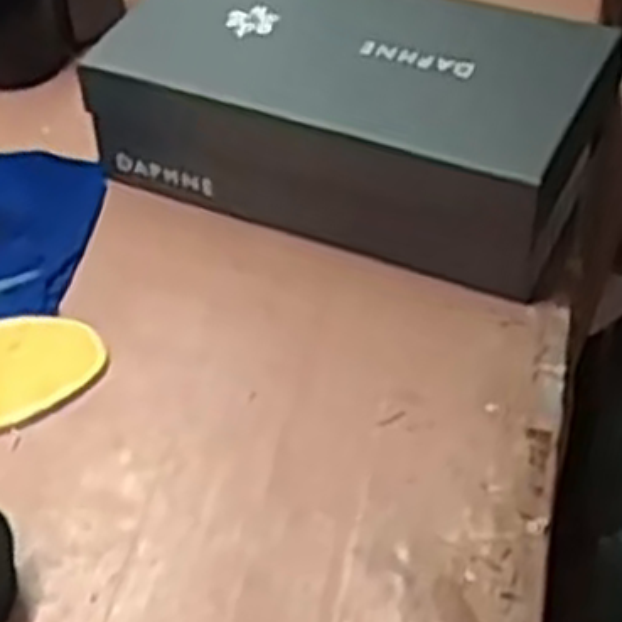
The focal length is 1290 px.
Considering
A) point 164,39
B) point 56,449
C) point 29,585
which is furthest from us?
point 164,39

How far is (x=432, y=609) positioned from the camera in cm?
63.3

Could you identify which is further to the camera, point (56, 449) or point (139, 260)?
point (139, 260)

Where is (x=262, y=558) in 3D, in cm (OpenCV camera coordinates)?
(-2.5, 12.4, 66.5)

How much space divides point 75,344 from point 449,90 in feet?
0.891

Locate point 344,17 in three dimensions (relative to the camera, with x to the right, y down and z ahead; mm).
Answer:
(22, -186, 819)

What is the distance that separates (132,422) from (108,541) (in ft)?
0.258

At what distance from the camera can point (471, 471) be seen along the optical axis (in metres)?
0.686

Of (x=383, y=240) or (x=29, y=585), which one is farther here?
(x=383, y=240)

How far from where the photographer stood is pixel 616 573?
98.7 centimetres

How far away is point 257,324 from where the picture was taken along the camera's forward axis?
0.760 metres

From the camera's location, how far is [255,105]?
29.70 inches

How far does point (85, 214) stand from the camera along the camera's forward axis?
2.683 feet

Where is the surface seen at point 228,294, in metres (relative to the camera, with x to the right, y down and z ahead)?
(-0.050, -0.010, 0.783)

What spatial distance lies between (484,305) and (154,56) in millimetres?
249

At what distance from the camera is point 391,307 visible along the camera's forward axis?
776 millimetres

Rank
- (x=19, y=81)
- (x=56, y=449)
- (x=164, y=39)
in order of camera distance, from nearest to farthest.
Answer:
1. (x=56, y=449)
2. (x=164, y=39)
3. (x=19, y=81)

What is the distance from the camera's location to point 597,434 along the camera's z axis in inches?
48.47

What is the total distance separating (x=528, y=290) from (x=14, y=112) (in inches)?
15.65

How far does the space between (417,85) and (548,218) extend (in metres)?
0.113

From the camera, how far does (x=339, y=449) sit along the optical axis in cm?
70.7

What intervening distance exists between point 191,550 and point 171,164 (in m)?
0.267

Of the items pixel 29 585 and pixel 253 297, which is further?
pixel 253 297
